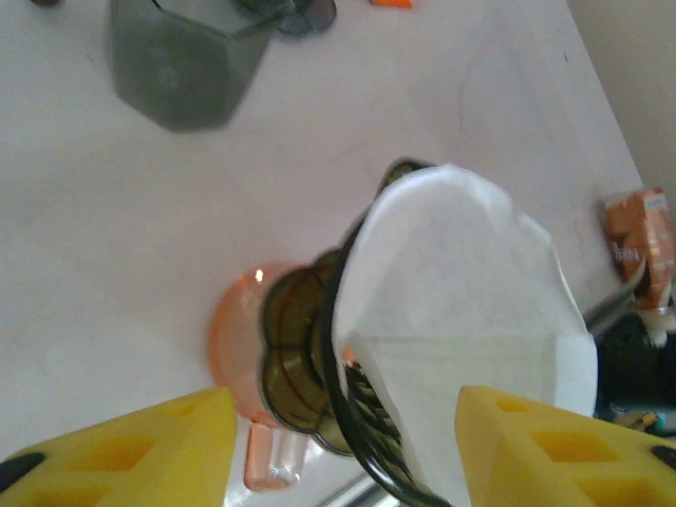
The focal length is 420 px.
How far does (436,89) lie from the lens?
1.345 feet

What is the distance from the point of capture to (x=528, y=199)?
0.44 meters

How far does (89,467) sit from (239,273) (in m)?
0.21

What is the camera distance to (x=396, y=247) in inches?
4.99

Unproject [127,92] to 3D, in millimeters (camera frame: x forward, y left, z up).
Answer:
(261, 134, 102)

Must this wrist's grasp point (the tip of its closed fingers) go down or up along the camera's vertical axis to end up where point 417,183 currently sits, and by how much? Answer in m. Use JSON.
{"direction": "up", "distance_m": 0.056}

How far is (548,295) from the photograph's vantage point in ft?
0.50

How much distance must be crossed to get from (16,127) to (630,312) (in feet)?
1.83

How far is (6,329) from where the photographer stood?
8.25 inches

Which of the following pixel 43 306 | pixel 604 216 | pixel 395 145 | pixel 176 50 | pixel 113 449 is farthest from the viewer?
pixel 604 216

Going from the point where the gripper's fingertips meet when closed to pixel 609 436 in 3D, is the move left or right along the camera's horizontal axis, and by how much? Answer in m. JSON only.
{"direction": "right", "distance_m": 0.042}

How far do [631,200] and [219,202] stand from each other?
450mm

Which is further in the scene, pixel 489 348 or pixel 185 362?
pixel 185 362

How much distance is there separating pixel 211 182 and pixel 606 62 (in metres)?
0.64

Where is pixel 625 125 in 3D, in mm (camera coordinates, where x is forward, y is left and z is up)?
(618, -432, 192)

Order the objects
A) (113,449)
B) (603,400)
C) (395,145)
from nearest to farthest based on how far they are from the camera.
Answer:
(113,449), (395,145), (603,400)

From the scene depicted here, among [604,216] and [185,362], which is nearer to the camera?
[185,362]

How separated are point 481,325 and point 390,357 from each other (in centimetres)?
3.8

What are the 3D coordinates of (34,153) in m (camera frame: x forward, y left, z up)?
(0.232, 0.172, 0.056)

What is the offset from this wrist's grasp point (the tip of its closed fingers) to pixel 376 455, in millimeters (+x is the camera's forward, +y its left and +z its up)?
(18, -9, -20)

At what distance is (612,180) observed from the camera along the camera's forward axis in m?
0.54

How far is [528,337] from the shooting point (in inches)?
5.92

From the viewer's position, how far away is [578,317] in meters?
0.16

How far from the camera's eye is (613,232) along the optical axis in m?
0.49

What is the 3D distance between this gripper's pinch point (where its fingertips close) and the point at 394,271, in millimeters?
48

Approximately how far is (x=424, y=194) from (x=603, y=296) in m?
0.44

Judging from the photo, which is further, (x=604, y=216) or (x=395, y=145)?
(x=604, y=216)
